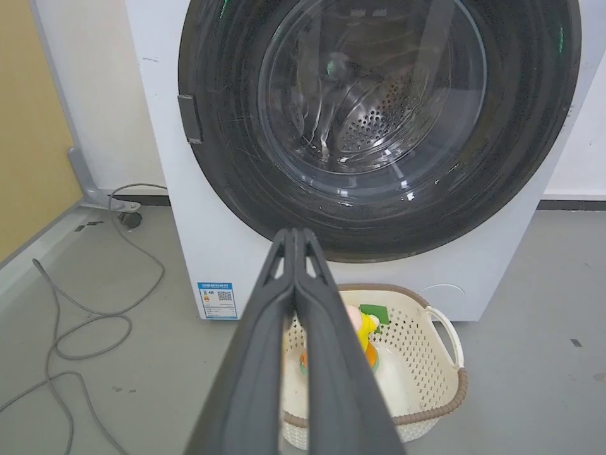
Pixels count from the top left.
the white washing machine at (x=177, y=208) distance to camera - 519 millimetres
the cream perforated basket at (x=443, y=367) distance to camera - 494 millimetres
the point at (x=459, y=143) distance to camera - 456 millimetres
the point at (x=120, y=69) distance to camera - 878 millimetres
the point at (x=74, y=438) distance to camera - 517 millimetres
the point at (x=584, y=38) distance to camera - 365 millimetres
